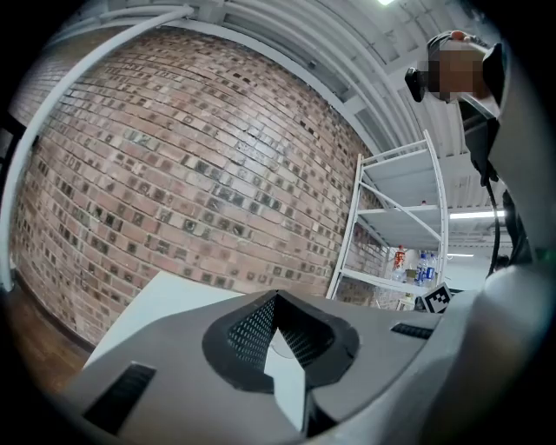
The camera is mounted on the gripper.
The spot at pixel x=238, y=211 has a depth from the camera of 566 mm.
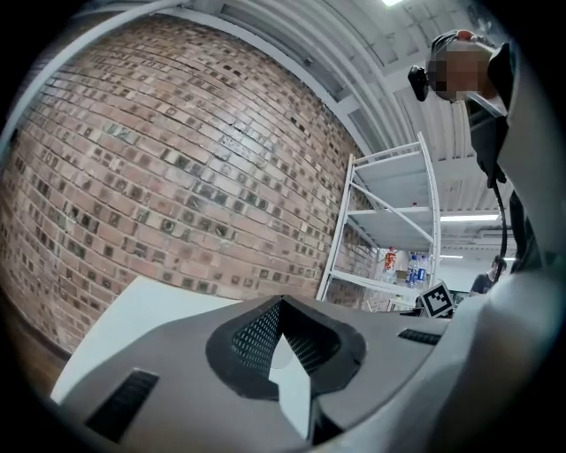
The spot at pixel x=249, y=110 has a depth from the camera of 571 mm.
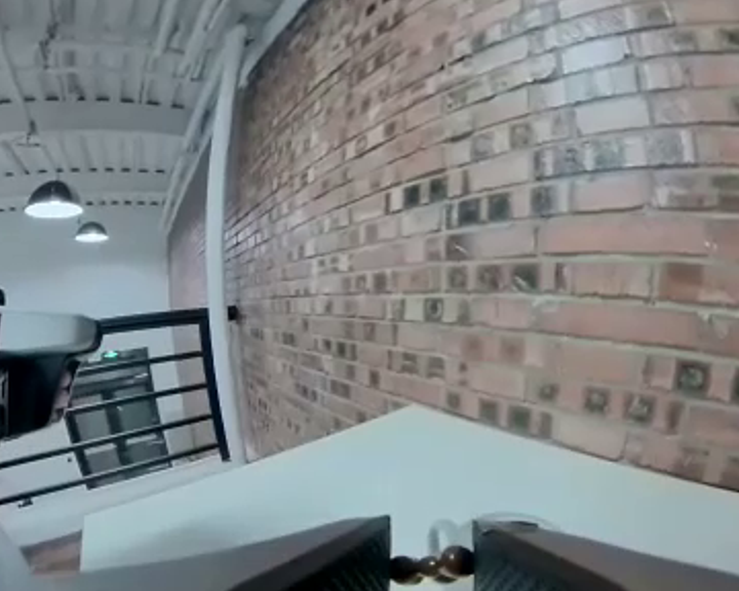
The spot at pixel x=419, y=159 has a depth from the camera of 655 mm.
